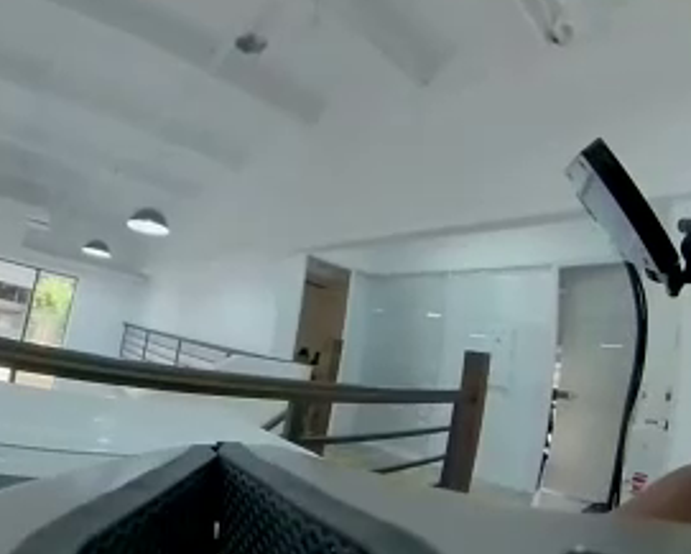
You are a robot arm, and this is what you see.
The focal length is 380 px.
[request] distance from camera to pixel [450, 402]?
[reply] 2.55 m.
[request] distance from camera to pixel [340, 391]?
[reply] 1.66 m.
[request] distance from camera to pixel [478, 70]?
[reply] 3.14 m.
